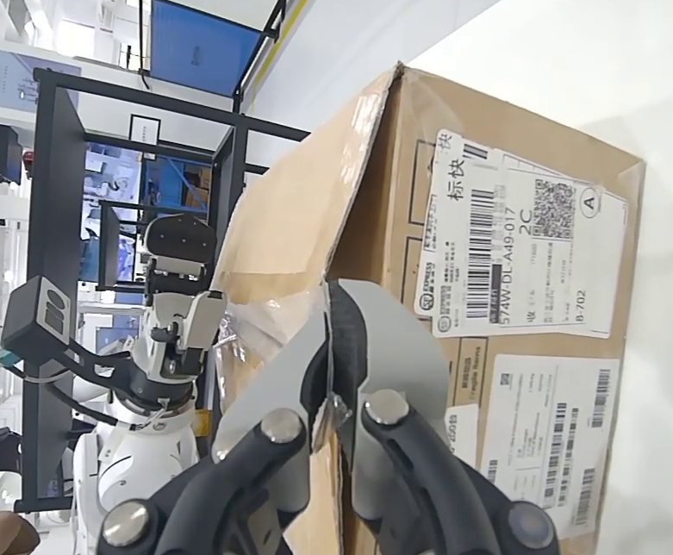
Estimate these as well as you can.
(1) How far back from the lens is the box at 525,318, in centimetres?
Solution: 19.2 cm.
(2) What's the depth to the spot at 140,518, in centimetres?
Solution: 6.7 cm.
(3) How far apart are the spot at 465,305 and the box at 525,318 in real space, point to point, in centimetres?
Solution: 3.6 cm.
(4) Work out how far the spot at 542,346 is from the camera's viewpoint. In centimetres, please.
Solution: 19.8 cm.
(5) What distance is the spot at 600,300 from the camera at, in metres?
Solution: 0.212 m.
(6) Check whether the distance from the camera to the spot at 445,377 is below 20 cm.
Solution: Yes.
